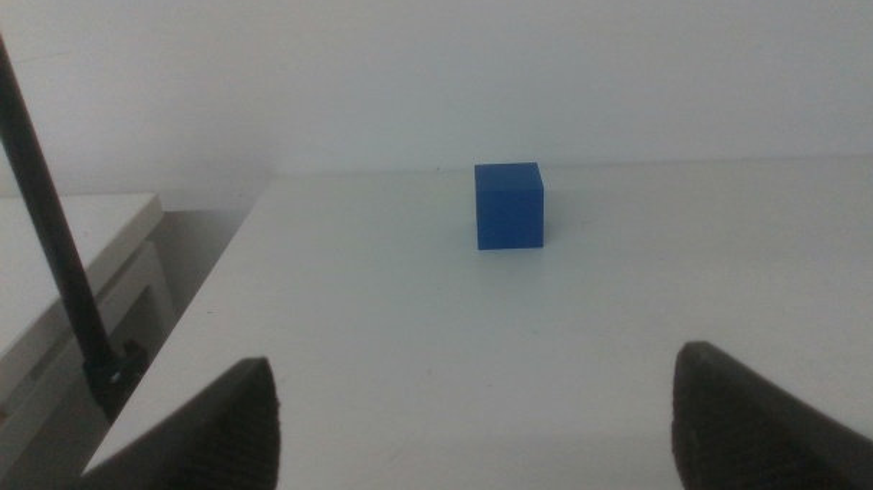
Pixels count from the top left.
Estimate the distance between the fingertips and the thin black rod. A rough figure will do. Write numbers in words. -> Forty-three centimetres
Give the horizontal offset in the image from the fingertips to the blue cube. A rough figure will do. Write numbers in words. -> Right by three centimetres
What's the forward offset of the blue cube from the fingertips along the tool axis? A rough figure will do. Write numbers in words. -> Thirty-seven centimetres
